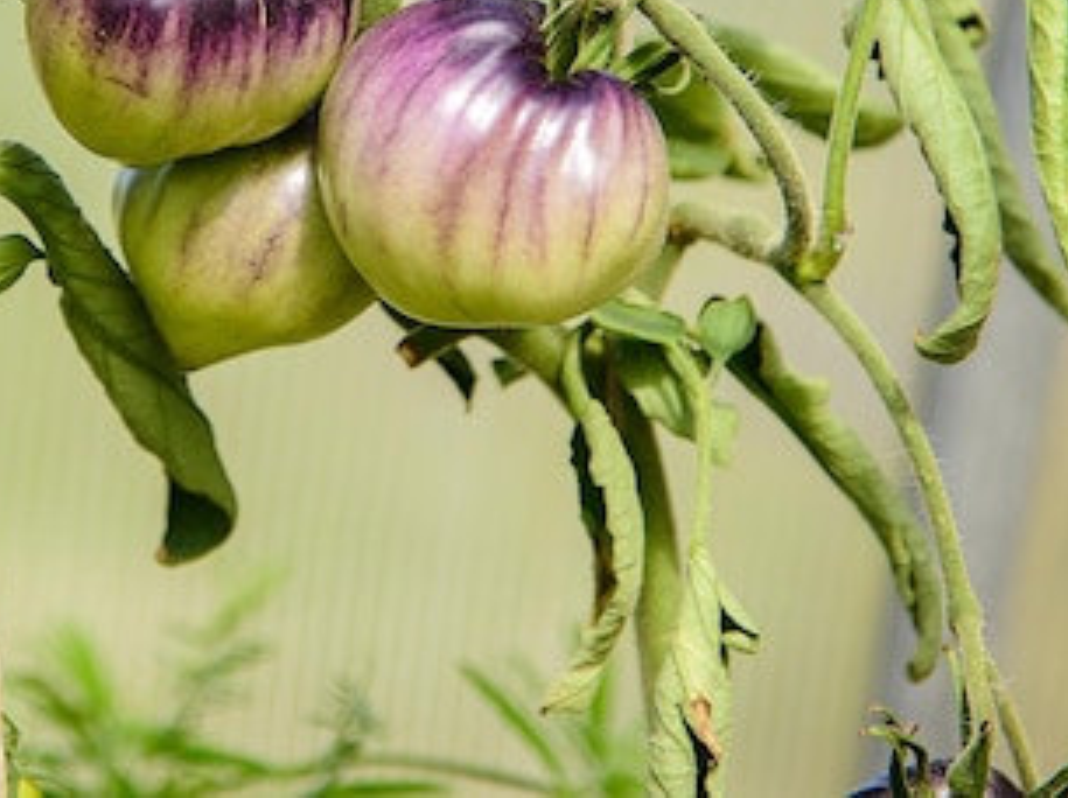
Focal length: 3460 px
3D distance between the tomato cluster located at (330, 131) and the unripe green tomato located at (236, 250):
4.4 centimetres.
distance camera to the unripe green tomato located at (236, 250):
78.7 centimetres.
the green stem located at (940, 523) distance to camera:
81.7 centimetres.
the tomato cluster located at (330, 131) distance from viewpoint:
76.0 centimetres.
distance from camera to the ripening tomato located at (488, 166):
73.4 centimetres.
